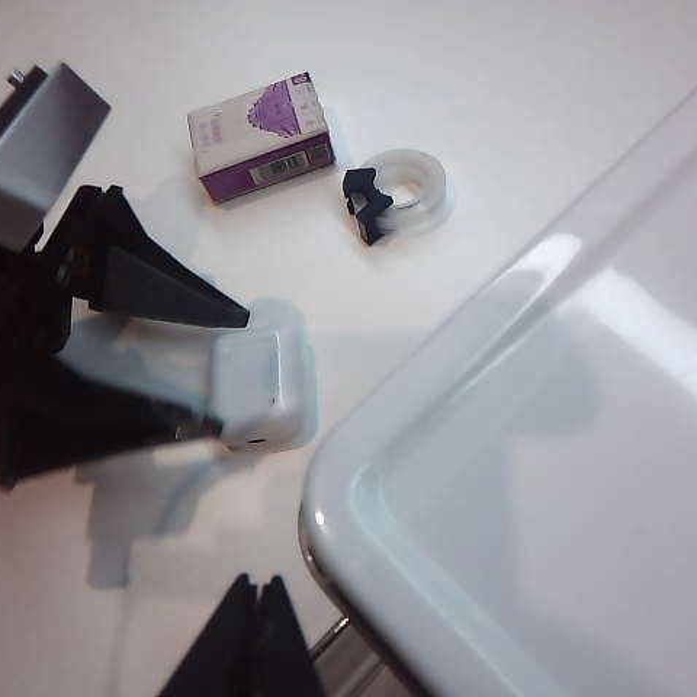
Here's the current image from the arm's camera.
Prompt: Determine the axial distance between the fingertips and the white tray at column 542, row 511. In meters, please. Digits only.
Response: 0.12

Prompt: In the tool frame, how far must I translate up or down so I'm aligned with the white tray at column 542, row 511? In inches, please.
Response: 4 down

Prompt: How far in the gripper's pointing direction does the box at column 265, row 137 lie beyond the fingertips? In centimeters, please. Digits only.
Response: 29

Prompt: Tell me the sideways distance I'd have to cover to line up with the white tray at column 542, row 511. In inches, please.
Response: 3 to the right

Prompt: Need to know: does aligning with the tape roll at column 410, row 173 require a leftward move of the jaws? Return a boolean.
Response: False

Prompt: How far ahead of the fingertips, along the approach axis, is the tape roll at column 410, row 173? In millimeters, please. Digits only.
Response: 271

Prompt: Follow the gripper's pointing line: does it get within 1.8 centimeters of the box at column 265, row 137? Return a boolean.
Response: False

